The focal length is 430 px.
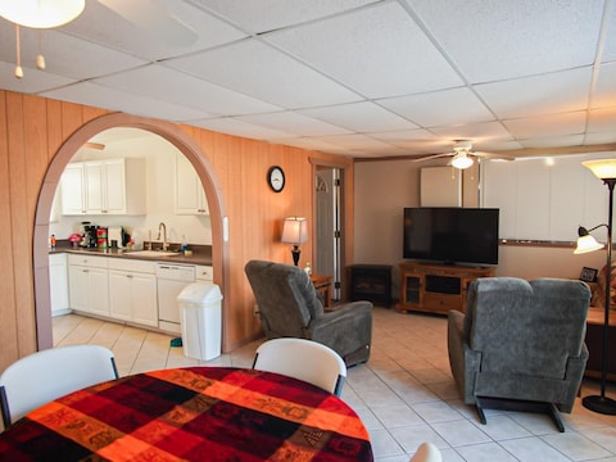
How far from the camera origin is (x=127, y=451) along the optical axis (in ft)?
4.41

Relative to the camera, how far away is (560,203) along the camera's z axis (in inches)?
221

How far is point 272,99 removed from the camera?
2917 millimetres

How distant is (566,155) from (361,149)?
8.36 ft

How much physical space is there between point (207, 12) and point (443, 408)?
3013 millimetres

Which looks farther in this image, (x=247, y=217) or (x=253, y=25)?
(x=247, y=217)

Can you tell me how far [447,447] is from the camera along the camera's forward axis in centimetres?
272

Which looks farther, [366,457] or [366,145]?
[366,145]

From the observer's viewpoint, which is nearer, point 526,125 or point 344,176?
point 526,125

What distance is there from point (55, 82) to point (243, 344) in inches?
121

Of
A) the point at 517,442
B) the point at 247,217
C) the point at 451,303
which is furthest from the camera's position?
the point at 451,303

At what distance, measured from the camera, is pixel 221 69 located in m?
2.27

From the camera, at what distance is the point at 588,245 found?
336 cm

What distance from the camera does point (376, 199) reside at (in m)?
6.79

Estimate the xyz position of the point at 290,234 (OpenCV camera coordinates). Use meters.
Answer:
(-0.21, 0.04, 5.03)

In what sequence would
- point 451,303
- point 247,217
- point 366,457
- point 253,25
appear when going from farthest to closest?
point 451,303, point 247,217, point 253,25, point 366,457

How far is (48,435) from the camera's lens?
1411 mm

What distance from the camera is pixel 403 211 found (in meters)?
6.45

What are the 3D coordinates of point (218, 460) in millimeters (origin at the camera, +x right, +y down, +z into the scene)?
(-271, 693, 1302)

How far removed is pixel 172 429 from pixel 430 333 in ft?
13.8

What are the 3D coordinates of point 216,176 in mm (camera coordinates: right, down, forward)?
(-907, -537, 4239)

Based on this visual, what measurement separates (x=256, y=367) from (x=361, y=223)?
4956 millimetres

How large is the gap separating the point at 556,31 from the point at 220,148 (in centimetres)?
311
